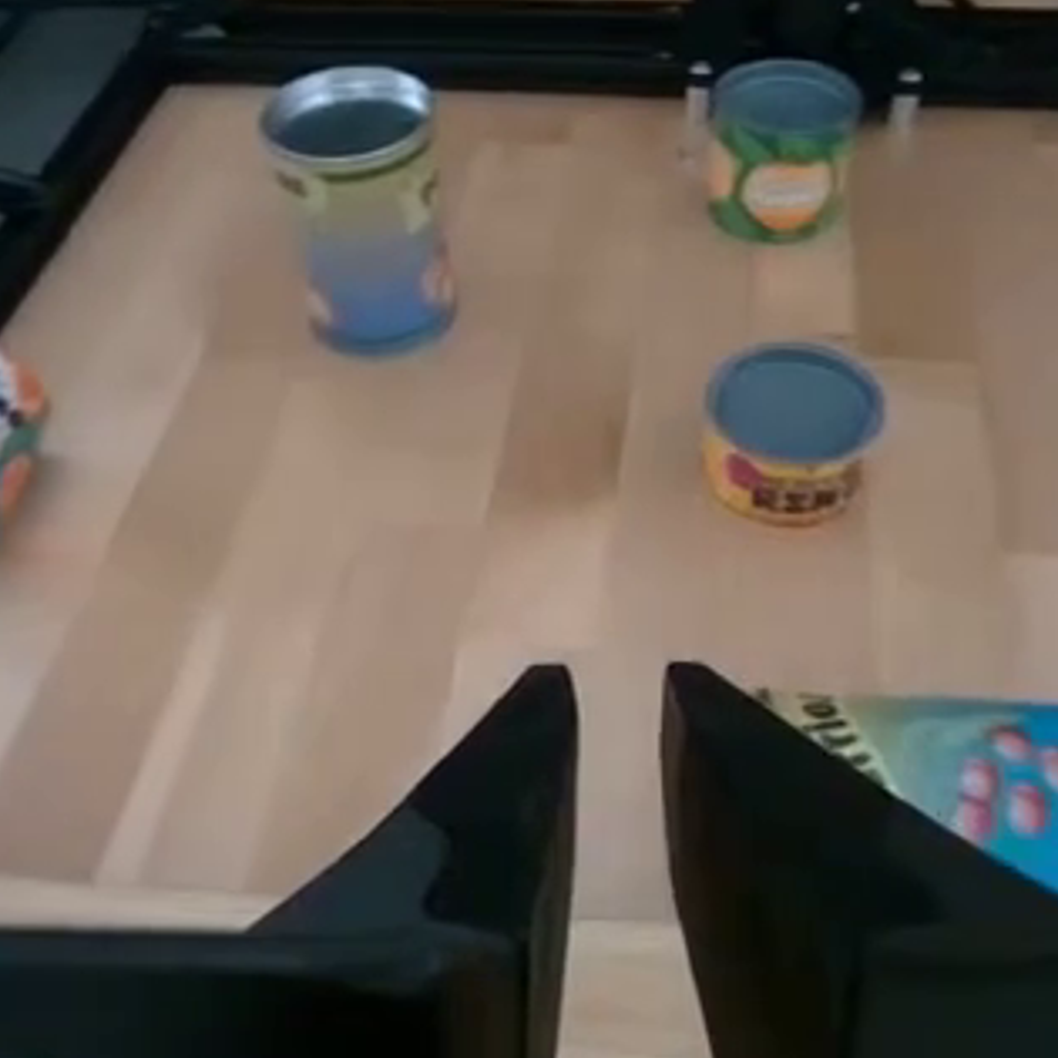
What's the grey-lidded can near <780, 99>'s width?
2.4 inches

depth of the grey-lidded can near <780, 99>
19.4 inches

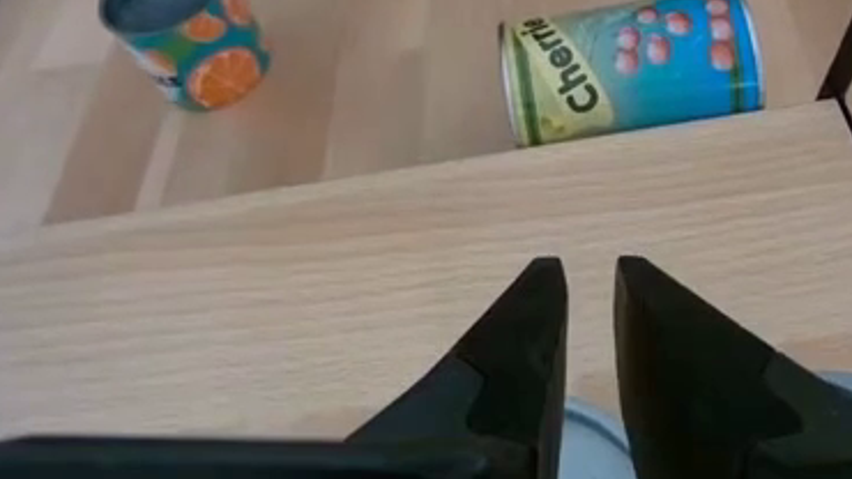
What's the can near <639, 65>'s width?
2.0 inches

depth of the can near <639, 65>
11.3 inches

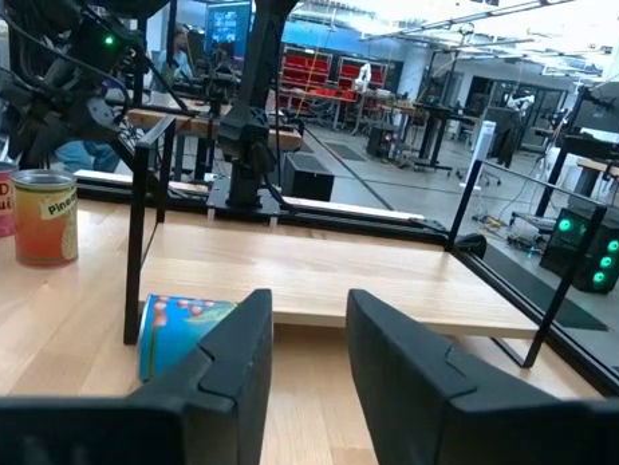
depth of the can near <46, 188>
18.1 inches

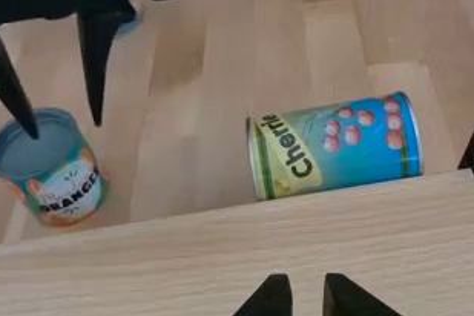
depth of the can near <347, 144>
11.3 inches

